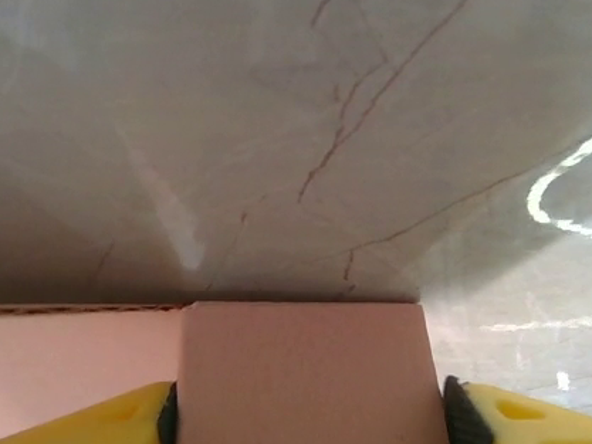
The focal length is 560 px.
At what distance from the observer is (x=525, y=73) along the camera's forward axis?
0.166 feet

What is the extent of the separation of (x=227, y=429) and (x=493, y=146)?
2.13 inches

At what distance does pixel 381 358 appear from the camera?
0.295 ft

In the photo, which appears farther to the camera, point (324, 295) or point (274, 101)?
point (324, 295)

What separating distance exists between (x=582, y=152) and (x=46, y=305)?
0.309 ft

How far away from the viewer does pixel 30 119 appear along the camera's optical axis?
0.202 ft

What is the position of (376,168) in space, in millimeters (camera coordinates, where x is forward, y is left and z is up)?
(65, -9, 6)

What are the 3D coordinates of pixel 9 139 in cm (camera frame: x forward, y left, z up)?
(6.5, 3.3, 1.0)

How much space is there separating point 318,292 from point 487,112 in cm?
4.9

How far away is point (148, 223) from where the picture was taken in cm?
7.9

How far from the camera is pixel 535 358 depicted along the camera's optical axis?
0.119 meters

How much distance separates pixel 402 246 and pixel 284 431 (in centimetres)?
3.2

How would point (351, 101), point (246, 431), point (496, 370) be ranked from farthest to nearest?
point (496, 370)
point (246, 431)
point (351, 101)

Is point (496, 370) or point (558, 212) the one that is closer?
point (558, 212)

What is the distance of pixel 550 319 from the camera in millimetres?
101

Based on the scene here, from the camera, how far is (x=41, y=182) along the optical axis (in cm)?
7.2

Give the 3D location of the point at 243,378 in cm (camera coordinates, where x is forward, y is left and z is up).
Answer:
(8.6, 0.8, -2.4)

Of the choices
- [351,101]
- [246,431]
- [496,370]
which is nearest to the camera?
[351,101]

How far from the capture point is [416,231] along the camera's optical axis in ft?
0.253

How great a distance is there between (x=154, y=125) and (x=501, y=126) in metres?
0.037

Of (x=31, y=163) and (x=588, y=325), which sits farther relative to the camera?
(x=588, y=325)

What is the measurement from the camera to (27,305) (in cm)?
10.7
